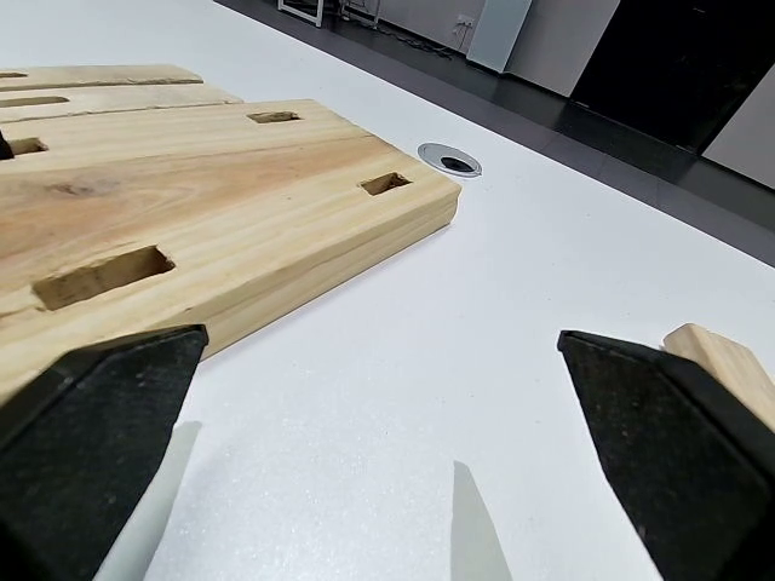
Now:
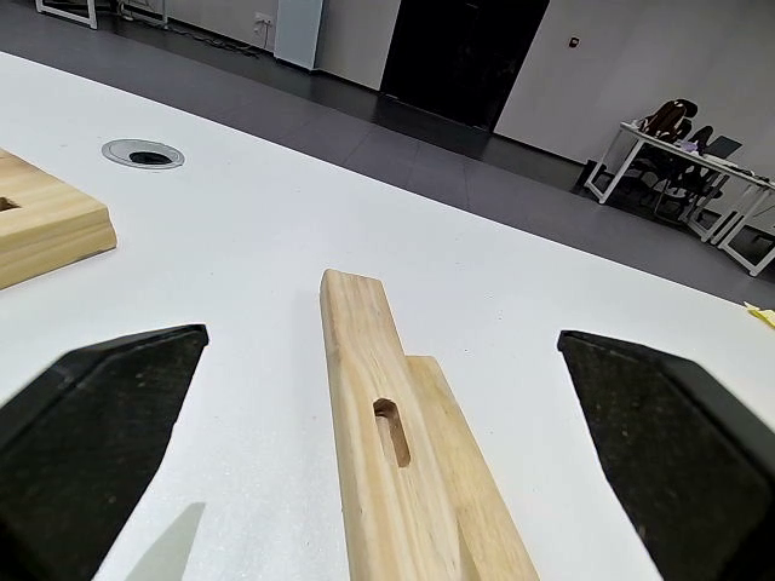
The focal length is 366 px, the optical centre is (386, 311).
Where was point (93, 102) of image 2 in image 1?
[395, 103]
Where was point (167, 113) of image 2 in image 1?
[452, 118]
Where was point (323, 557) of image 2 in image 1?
out of view
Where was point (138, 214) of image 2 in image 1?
[468, 223]
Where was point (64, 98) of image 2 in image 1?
[373, 97]
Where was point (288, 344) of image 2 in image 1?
hidden
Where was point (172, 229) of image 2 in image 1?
[499, 243]
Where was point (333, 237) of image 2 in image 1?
[644, 276]
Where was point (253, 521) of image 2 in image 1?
out of view
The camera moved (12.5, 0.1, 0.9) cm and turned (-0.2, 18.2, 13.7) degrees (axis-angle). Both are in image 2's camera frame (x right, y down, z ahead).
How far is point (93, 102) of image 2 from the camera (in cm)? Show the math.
Same point in image 1: (395, 103)
Lens distortion: small
Without the rotation = (395, 103) rotated by (0.2, -18.2, -13.7) degrees = (222, 106)
Disparity in x = 222 - 93 = 129 px
Pixels from centre = 222 - 386 = -164 px
Depth = (focal length * move right - pixels from centre * move ahead) / disparity = (366 * 12.5 - (-164) * 0.9) / 129 = (4575 - (-147.6)) / 129 = 4722.6 / 129 = 36.6 cm
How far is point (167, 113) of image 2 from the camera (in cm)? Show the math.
Same point in image 1: (452, 118)
Lens distortion: small
Without the rotation = (452, 118) rotated by (0.2, -18.2, -13.7) degrees = (287, 117)
Disparity in x = 287 - 167 = 120 px
Pixels from centre = 287 - 386 = -99 px
Depth = (focal length * move right - pixels from centre * move ahead) / disparity = (366 * 12.5 - (-99) * 0.9) / 120 = (4575 - (-89.1)) / 120 = 4664.1 / 120 = 38.9 cm
